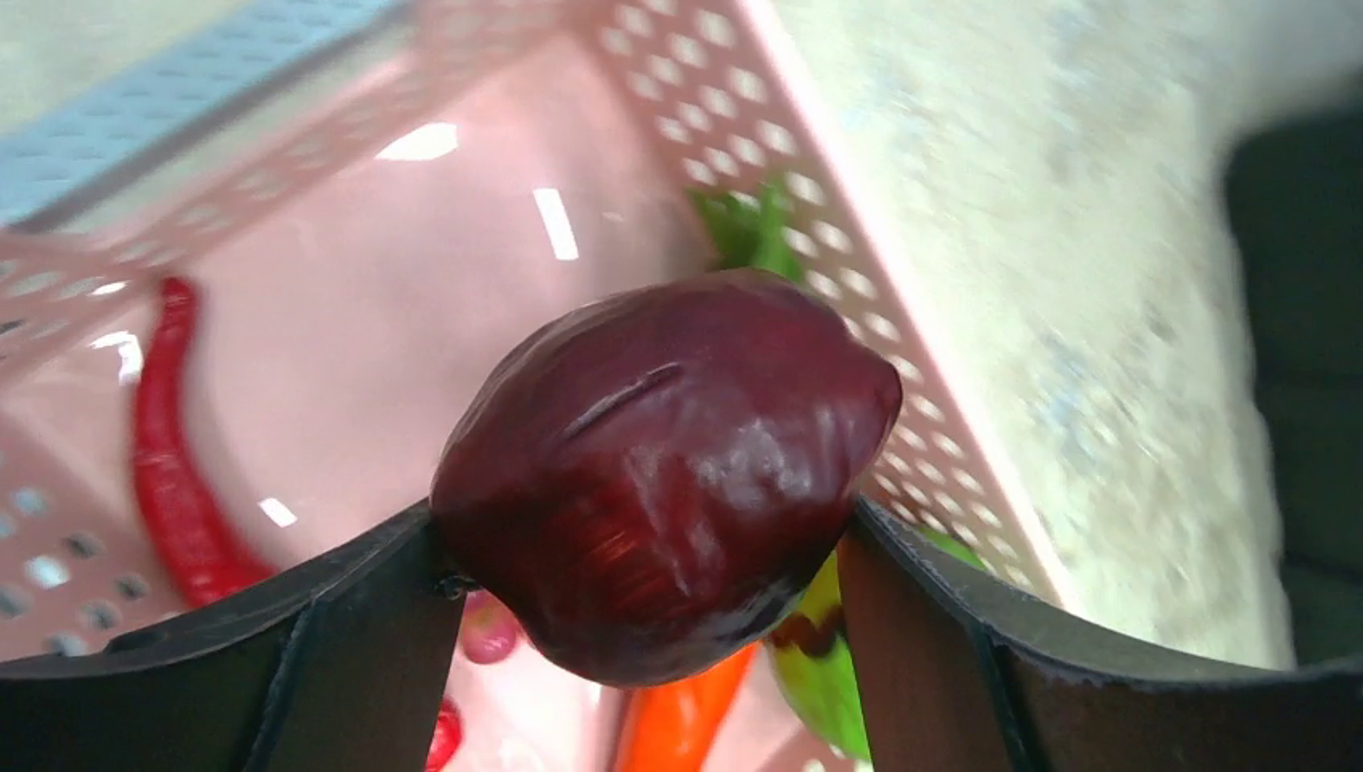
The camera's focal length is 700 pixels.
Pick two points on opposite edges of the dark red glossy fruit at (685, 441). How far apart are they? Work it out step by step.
True span ~ 7.5 cm
Opposite edges: (519, 619), (818, 301)
Span in pixels = sqrt((818 - 519)**2 + (619 - 301)**2) = 436 px
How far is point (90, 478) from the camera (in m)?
0.18
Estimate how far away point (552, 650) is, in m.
0.12
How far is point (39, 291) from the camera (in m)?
0.14
